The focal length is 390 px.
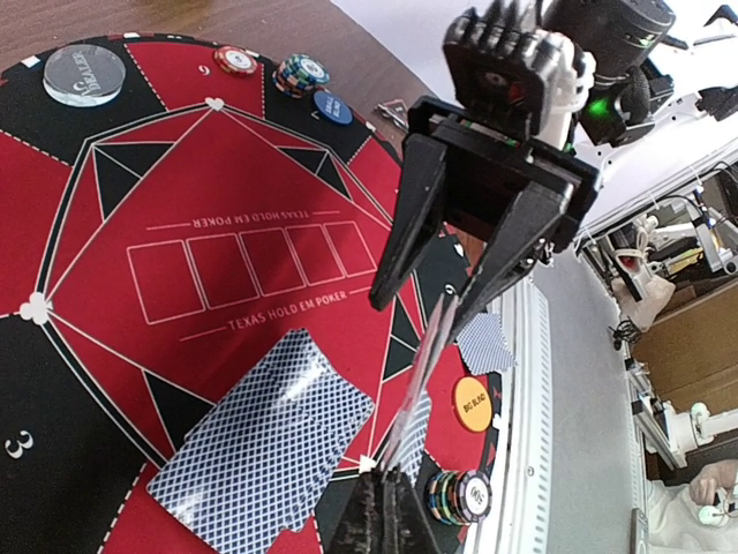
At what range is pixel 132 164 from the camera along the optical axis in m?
0.20

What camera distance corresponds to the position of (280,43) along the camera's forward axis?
37.4 centimetres

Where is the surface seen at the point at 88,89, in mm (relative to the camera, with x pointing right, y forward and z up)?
(-194, 184, 132)

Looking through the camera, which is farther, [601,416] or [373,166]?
[601,416]

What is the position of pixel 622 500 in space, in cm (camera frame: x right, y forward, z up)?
(38.2, 47.0, -33.5)

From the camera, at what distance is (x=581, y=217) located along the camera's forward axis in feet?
0.57

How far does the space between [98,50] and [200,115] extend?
10.1 centimetres

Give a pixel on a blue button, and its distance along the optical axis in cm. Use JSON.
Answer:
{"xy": [332, 107], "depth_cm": 36.8}

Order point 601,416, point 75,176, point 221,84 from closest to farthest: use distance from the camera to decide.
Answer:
point 75,176, point 221,84, point 601,416

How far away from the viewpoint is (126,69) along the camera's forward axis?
0.22m

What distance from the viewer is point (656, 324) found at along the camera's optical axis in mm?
2401

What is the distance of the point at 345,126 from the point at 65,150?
0.886ft

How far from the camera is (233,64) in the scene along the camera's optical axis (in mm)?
293

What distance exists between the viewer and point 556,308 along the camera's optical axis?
54.8cm

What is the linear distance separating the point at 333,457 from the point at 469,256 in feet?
0.99

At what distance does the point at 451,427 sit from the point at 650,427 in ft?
2.26

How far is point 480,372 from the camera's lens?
335mm

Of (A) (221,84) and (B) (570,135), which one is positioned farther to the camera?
(A) (221,84)
